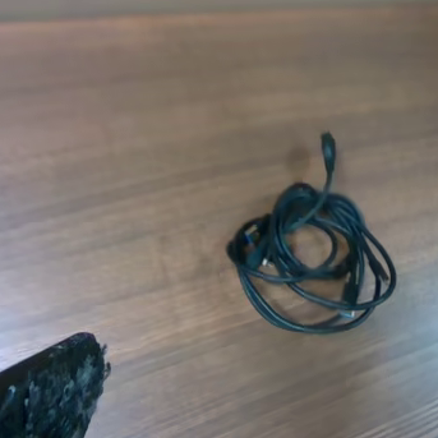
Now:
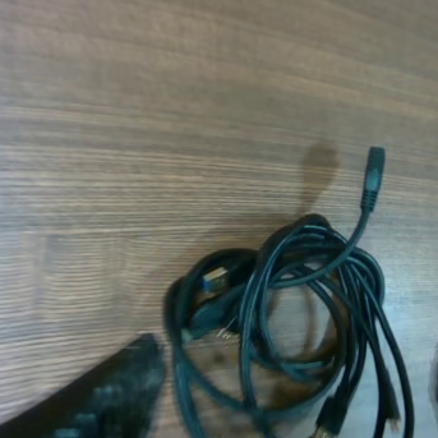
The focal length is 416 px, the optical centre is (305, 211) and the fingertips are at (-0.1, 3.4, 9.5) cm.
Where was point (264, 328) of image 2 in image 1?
[291, 255]
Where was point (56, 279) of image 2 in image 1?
[169, 257]
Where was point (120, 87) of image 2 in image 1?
[170, 155]
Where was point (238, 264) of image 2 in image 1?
[261, 221]
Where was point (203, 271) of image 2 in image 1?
[242, 230]
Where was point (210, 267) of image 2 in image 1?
[246, 227]
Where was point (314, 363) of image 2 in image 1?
[331, 269]
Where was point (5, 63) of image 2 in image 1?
[112, 163]
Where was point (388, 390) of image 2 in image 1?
[384, 270]
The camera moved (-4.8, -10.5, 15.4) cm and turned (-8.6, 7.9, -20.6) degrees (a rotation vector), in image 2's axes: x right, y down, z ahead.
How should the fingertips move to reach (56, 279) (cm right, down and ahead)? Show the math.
Same point in image 1: (169, 257)
Lens distortion: small
Without the rotation = (169, 257) rotated by (8.6, -7.9, 20.6) degrees = (106, 132)
Shift in y = 132 − 279 = -147 px
Pixels from centre = 132 − 211 = -79 px
Depth = (focal length × move down − pixels from centre × move ahead) ÷ shift = (416 × (-10.5) − (-79) × 15.4) ÷ (-147) = (-4368 − (-1216.6)) ÷ (-147) = -3151.4 ÷ (-147) = 21.4 cm
Right of the camera = (x − centre x) × depth ÷ focal length = (56 − 305) × 21.4 ÷ 416 = -12.8 cm
Down from the camera = (y − centre y) × depth ÷ focal length = (279 − 211) × 21.4 ÷ 416 = 3.5 cm
Offset = (right, down, depth) − fingertips = (-12.8, 3.5, 21.4) − (-0.1, 3.4, 9.5) = (-12.7, 0.1, 11.9) cm
Between the fingers? no
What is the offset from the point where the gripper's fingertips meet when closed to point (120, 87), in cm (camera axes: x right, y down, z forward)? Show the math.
Same point in image 1: (170, 155)
Lens distortion: small
Without the rotation = (170, 155) rotated by (8.6, -7.9, 20.6) degrees = (141, 26)
Shift in y = 26 − 87 = -61 px
Pixels from centre = 26 − 211 = -185 px
Depth = (focal length × move down − pixels from centre × move ahead) ÷ shift = (416 × (-10.5) − (-185) × 15.4) ÷ (-61) = (-4368 − (-2849)) ÷ (-61) = -1519 ÷ (-61) = 24.9 cm
Right of the camera = (x − centre x) × depth ÷ focal length = (120 − 305) × 24.9 ÷ 416 = -11.1 cm
Down from the camera = (y − centre y) × depth ÷ focal length = (87 − 211) × 24.9 ÷ 416 = -7.4 cm
Offset = (right, down, depth) − fingertips = (-11.1, -7.4, 24.9) − (-0.1, 3.4, 9.5) = (-11.0, -10.8, 15.4) cm
Between the fingers? no
